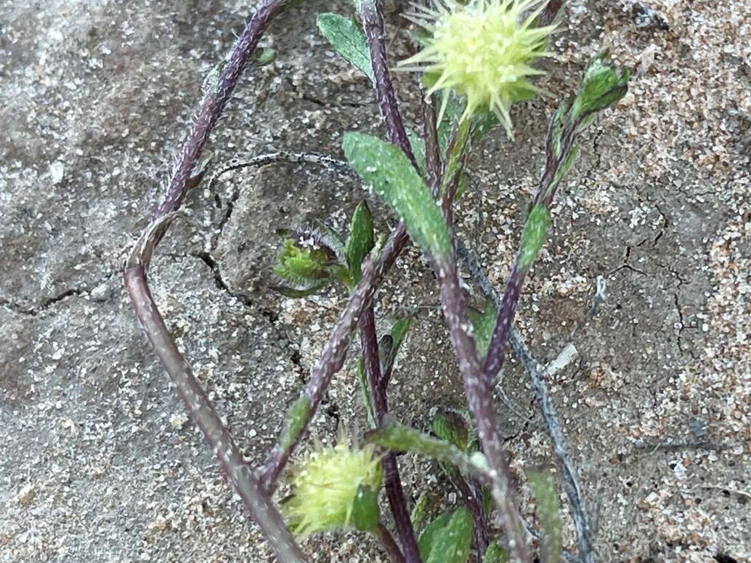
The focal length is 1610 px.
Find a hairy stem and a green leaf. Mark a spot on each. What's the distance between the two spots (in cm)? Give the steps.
Hairy stem: at (330, 358), depth ≈ 15.2 cm
Green leaf: at (400, 190), depth ≈ 14.9 cm
Gap across the image ≈ 1.7 cm
Depth gap = 15.2 - 14.9 = 0.3 cm
Total distance = sqrt(gap across the image^2 + depth gap^2) = sqrt(1.7^2 + 0.3^2) = 1.7 cm
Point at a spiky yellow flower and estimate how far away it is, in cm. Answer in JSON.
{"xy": [484, 49], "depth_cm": 14.2}
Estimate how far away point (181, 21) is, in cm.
19.9
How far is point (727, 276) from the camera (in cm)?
17.7
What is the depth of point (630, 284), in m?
0.178
